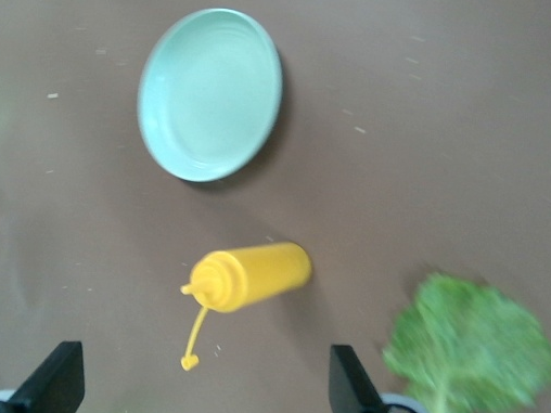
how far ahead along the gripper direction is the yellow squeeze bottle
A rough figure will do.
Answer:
around 15 centimeters
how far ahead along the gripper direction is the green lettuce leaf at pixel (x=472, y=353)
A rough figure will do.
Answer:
around 16 centimeters
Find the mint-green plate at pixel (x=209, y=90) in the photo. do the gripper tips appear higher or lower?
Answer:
lower
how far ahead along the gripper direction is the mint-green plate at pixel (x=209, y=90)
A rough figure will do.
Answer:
around 36 centimeters
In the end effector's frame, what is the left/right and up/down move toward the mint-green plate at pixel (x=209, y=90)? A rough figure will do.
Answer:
2 centimeters left and 15 centimeters up
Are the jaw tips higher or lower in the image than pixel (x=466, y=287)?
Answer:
lower
